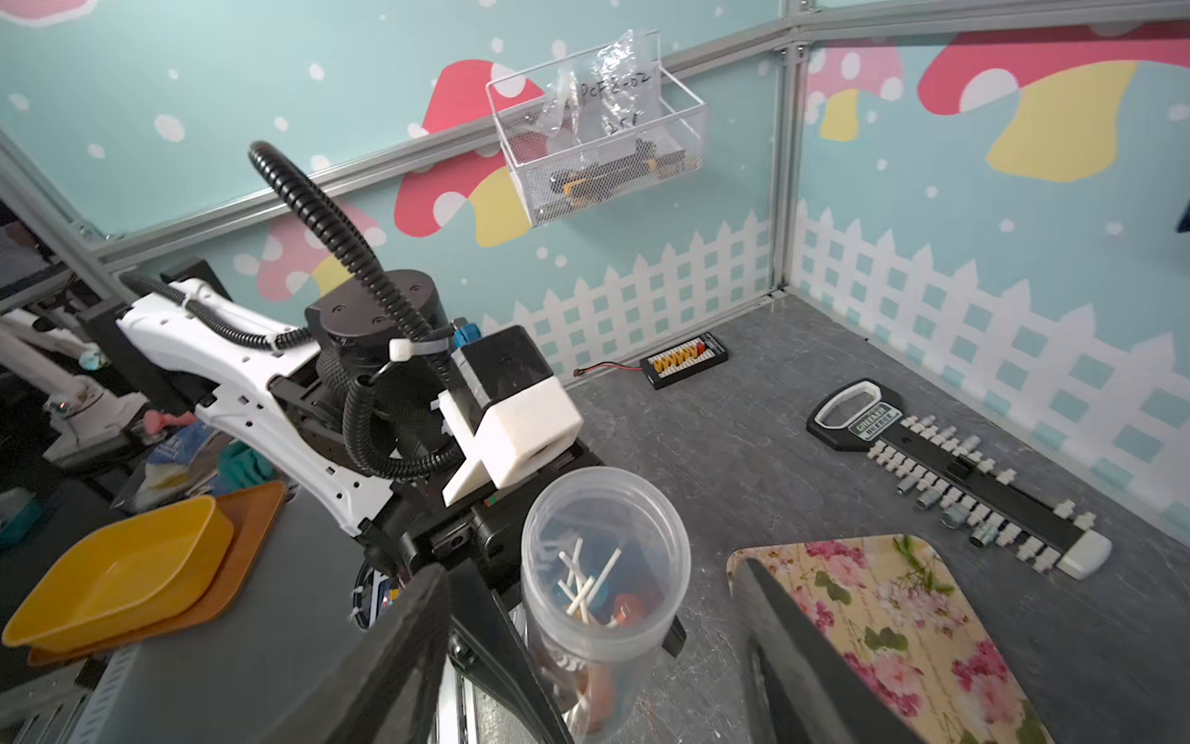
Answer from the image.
Edge to edge, how wide is the translucent lid, in inches? No need to be exact. Leave out the unit.
Answer:
2
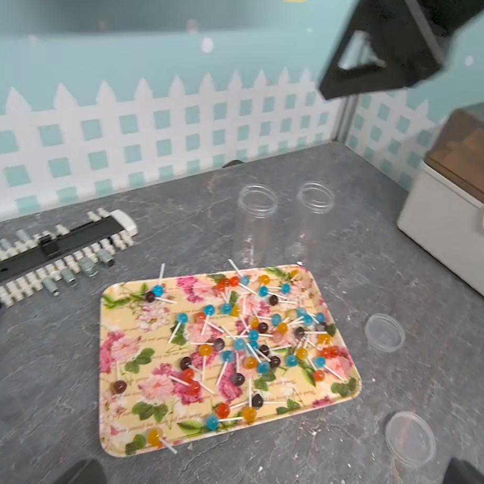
Edge to edge, how wide is the floral-printed tray, in inches? No need to be exact. Leave out the unit.
Answer:
8
